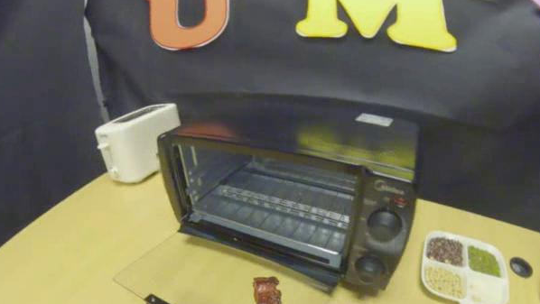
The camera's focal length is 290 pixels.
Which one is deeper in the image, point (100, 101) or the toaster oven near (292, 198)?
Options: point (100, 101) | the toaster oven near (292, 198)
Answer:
point (100, 101)
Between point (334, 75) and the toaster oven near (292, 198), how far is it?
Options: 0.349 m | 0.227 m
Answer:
0.349 m
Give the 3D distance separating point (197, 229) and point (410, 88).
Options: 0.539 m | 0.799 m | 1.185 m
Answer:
0.539 m
